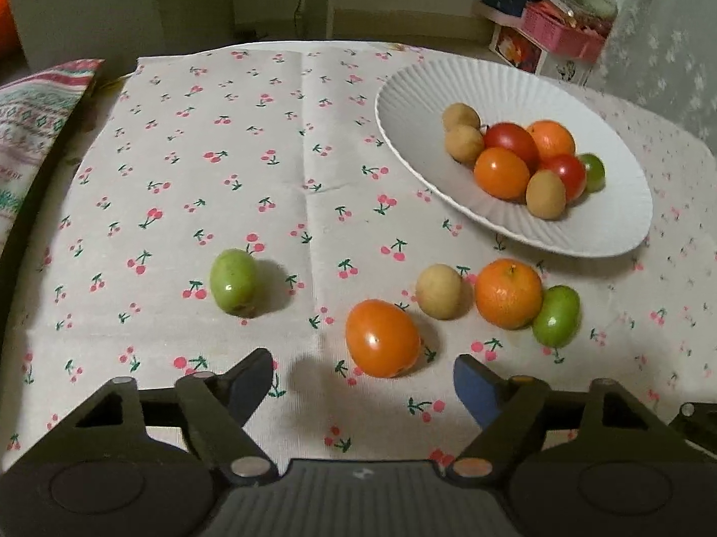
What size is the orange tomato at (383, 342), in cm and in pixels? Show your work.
Physical size ~ 3.6 cm
Opposite edges: (362, 301), (399, 372)
Apparent size = sqrt((399 - 362)**2 + (372 - 301)**2) = 80 px
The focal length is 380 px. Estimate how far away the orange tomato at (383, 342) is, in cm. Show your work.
Depth = focal length * physical size / apparent size = 380 * 3.6 / 80 = 17.1 cm
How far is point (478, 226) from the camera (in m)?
0.232
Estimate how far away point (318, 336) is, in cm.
18.3
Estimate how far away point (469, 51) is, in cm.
116.0
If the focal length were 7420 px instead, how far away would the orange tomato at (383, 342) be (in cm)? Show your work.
Depth = focal length * physical size / apparent size = 7420 * 3.6 / 80 = 333.9 cm
